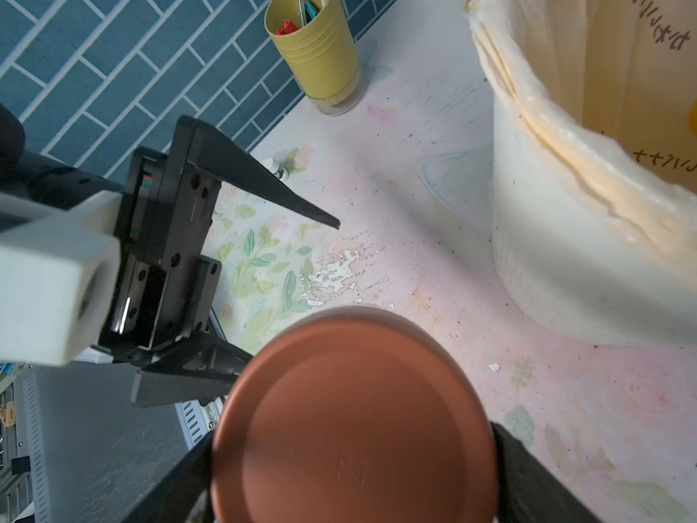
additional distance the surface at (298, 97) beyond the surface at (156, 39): 18.3 cm
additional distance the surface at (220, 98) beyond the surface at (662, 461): 28.8 cm
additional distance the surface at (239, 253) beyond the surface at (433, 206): 10.2 cm
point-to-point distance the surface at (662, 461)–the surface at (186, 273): 45.3 cm
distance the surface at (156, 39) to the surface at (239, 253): 33.7 cm
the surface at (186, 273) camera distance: 15.9 cm
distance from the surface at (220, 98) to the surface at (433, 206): 44.9 cm
